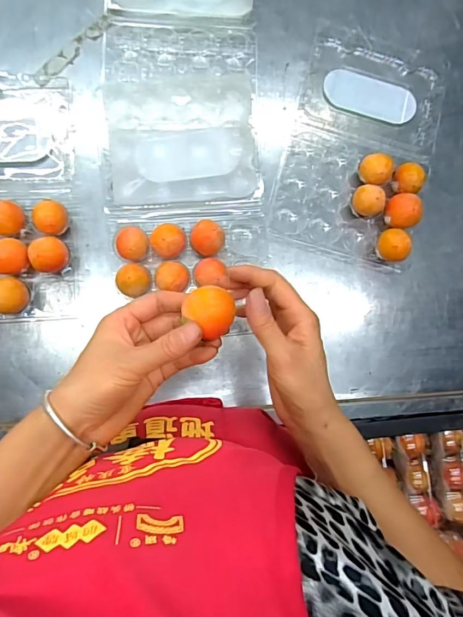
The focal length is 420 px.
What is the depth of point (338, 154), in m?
0.554
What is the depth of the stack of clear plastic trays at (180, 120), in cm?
54.1
